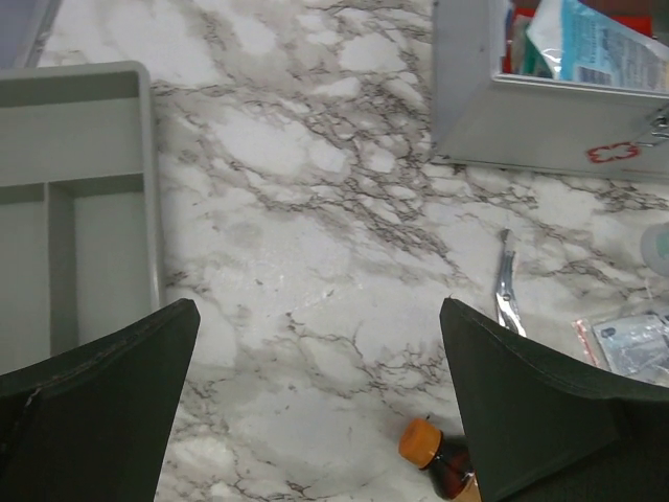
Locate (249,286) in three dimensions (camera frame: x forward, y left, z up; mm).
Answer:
(314, 68, -23)

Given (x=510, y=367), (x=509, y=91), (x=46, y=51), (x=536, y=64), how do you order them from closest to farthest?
(x=510, y=367), (x=509, y=91), (x=536, y=64), (x=46, y=51)

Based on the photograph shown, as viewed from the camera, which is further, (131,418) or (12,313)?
(12,313)

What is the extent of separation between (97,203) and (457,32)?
0.299m

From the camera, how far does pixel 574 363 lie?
88 mm

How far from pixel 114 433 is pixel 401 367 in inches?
9.63

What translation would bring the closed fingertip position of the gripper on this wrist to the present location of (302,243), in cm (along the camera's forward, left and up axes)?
(17.4, 2.1, 2.9)

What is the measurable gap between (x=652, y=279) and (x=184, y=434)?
393 mm

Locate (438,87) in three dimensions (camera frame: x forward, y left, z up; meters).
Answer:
(0.336, -0.083, 0.139)

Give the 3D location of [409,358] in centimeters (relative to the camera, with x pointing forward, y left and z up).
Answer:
(31.4, -5.5, -7.8)

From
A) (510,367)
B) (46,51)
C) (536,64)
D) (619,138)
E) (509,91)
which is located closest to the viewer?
(510,367)

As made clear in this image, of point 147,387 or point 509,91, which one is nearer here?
point 147,387

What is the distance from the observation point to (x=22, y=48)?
34.7 cm

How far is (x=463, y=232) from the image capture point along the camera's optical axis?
33.4 centimetres

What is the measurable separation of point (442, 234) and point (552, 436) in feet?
0.877

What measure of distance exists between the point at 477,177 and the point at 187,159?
23.9 centimetres

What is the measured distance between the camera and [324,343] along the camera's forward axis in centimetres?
31.1

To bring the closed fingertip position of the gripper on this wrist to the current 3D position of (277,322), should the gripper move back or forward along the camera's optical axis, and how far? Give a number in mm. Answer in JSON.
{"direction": "forward", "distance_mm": 162}

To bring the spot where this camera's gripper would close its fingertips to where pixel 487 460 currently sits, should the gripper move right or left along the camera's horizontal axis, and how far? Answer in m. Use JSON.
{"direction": "right", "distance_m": 0.046}

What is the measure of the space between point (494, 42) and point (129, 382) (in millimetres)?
250

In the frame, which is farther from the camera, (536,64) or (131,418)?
(536,64)

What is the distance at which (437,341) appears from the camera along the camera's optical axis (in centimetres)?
31.7

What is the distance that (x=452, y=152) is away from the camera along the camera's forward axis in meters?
0.321

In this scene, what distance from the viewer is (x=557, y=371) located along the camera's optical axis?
0.266ft

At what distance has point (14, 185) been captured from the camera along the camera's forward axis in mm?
285

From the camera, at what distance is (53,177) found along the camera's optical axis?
0.316 metres

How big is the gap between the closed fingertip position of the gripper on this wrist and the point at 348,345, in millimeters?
170
